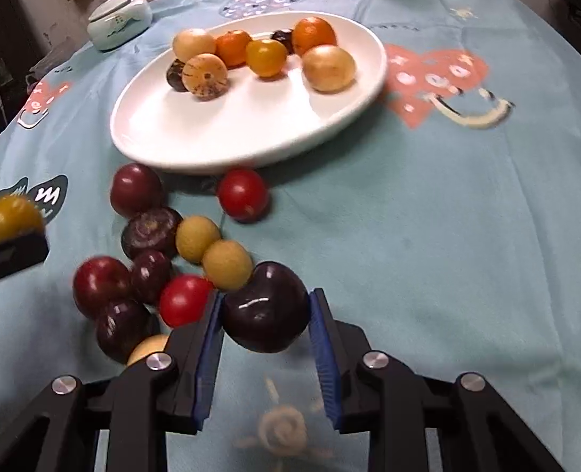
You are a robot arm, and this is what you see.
[INFO] depth reading for the plum seen at 265,313 (cm): 10.7
[INFO] point 206,136 range from camera (cm): 25.6
[INFO] Euclidean distance the plum seen at 265,313 to point 387,395 (cm): 5.1
